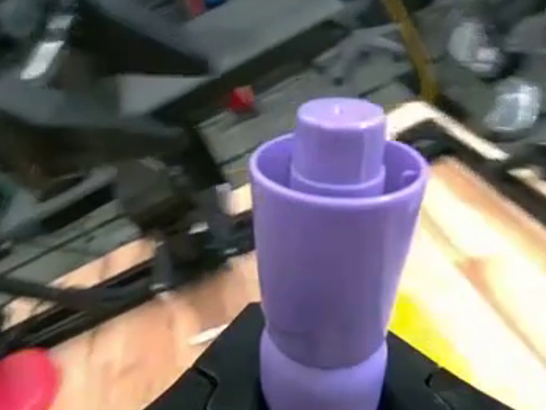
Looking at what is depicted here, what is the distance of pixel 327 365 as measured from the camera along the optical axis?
0.064 m

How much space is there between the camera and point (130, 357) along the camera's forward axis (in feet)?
1.972

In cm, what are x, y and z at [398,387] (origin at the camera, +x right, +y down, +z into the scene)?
(1.7, 2.5, 6.8)

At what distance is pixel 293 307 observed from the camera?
6.2 centimetres

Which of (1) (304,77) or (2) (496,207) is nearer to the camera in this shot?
(2) (496,207)

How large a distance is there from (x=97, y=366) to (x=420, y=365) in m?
0.618

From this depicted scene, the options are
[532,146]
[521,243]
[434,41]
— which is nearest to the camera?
[521,243]

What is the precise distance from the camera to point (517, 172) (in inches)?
22.11

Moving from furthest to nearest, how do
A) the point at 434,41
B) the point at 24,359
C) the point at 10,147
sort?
1. the point at 434,41
2. the point at 24,359
3. the point at 10,147

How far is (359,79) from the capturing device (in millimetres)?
3471

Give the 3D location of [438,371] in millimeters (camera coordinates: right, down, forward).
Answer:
(24, 24, 72)

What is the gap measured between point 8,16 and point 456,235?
0.465 m

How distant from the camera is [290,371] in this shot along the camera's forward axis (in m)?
0.066

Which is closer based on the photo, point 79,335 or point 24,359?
point 24,359

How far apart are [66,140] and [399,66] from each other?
3.381m

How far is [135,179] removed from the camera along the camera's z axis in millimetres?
614

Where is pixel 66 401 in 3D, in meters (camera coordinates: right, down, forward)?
(-0.247, 0.234, 0.581)

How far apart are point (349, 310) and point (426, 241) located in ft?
1.716

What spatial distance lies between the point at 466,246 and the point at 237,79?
0.596 m

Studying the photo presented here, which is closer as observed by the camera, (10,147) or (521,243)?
(10,147)

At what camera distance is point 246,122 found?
3606 millimetres

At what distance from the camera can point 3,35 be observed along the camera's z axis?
0.224 m

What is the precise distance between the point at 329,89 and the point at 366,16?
0.622 m
